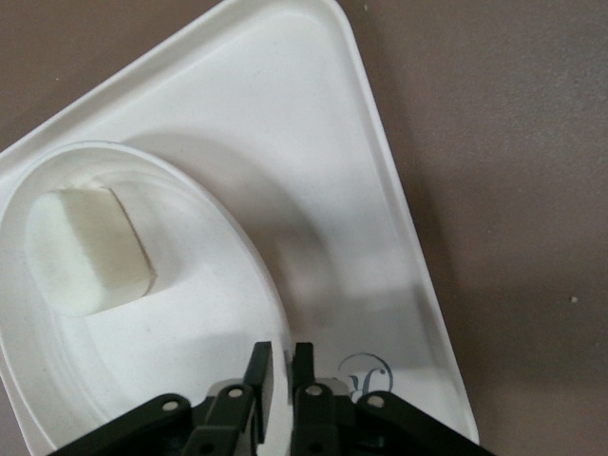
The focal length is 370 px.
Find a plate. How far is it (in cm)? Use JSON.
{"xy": [190, 323], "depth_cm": 19.0}
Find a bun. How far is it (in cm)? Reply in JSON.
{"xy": [85, 251], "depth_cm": 16.6}
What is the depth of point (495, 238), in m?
0.135
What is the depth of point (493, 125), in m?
0.129
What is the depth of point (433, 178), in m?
0.139
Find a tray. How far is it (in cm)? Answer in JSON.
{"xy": [313, 143], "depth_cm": 15.3}
